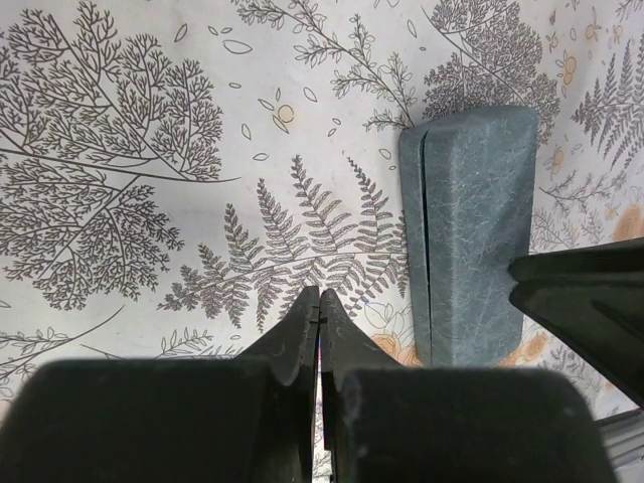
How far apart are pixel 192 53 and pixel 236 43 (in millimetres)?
18

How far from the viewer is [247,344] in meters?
0.089

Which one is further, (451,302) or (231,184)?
(451,302)

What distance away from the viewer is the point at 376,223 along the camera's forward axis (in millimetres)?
213

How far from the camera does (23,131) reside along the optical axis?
128mm

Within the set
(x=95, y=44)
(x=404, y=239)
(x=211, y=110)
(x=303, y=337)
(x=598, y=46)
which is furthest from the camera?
(x=598, y=46)

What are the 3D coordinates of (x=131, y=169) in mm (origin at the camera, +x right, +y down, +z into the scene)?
(-72, -28, 147)

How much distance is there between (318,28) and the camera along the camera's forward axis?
0.164 meters

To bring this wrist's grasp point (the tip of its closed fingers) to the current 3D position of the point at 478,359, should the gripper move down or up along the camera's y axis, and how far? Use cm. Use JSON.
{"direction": "down", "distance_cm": 5.2}

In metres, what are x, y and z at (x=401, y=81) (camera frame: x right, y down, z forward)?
(0.039, -0.081, 0.193)

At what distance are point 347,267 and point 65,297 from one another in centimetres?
12.9

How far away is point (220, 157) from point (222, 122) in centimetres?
1.4

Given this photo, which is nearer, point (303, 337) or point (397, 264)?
point (303, 337)

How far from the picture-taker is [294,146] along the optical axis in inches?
6.94

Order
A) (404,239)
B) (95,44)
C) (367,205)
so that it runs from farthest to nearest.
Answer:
1. (404,239)
2. (367,205)
3. (95,44)

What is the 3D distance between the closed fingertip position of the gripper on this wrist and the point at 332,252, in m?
0.058

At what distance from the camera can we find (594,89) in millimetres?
271

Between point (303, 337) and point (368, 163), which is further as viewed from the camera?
point (368, 163)

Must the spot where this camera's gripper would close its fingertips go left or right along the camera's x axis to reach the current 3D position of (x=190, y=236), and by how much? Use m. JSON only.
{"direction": "left", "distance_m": 0.054}

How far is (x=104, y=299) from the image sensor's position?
15.7cm

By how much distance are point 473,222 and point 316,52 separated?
0.362 ft

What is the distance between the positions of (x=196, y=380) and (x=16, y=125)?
0.134 meters

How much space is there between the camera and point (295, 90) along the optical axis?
0.551 feet

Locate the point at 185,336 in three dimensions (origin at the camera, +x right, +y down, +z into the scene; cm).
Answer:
(-6.3, 4.2, 17.9)

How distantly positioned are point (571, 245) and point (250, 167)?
285 millimetres

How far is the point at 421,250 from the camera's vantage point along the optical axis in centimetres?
21.6

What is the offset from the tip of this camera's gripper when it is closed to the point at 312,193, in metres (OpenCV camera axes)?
(-0.003, -0.044, 0.039)
